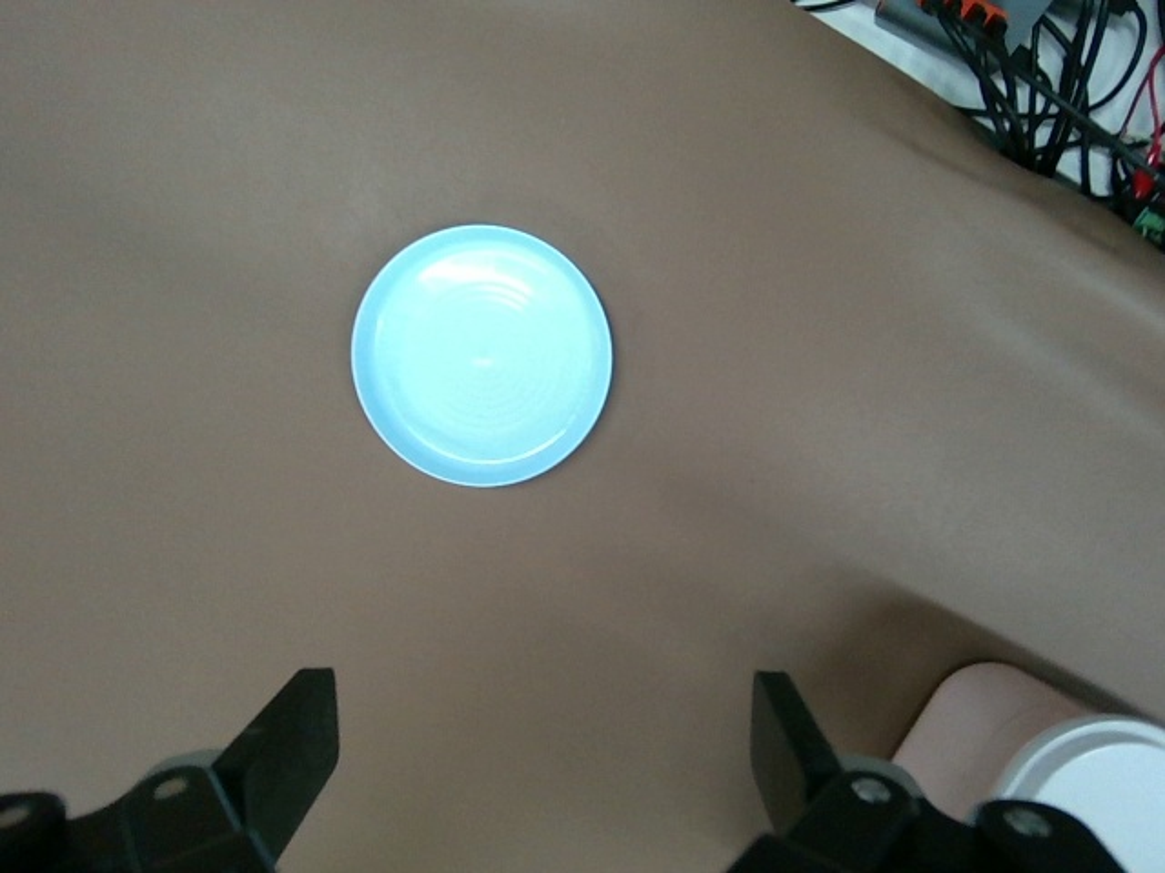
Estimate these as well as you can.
Q1. On a centred gripper, which side is a bumper pad against the lid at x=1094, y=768 least needed, right or left?
A1. Left.

Q2. Does the lid come after or before the image centre in a left-to-right scan?
A2. After.

